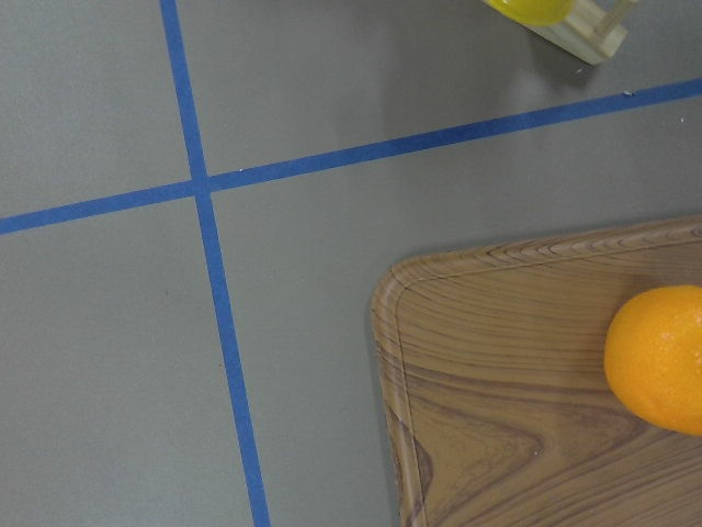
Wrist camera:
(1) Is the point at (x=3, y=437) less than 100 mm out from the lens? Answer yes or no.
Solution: no
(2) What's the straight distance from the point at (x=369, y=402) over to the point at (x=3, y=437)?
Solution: 23.8 cm
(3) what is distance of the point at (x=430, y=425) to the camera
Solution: 29.8 cm
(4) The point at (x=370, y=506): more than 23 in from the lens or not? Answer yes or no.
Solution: no
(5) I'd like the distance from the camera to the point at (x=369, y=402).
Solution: 31.4 cm
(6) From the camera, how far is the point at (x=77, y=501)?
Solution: 32.4 cm
